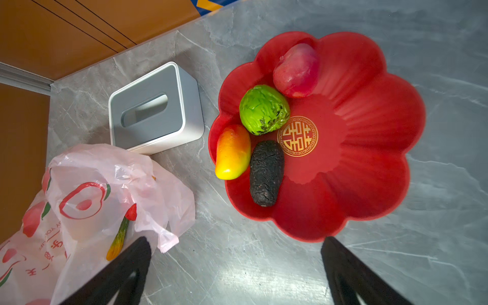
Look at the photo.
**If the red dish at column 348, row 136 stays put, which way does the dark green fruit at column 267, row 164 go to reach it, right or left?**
Right

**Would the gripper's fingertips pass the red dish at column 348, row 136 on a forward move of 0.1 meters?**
No

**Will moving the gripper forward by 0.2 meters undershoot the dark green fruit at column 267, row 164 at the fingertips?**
No

